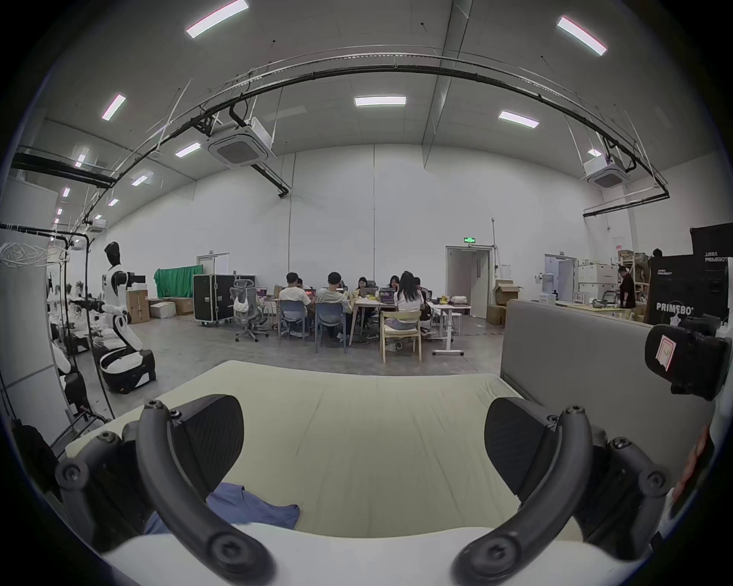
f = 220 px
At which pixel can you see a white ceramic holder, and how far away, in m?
Can't see any white ceramic holder
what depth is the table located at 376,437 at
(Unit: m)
0.74 metres
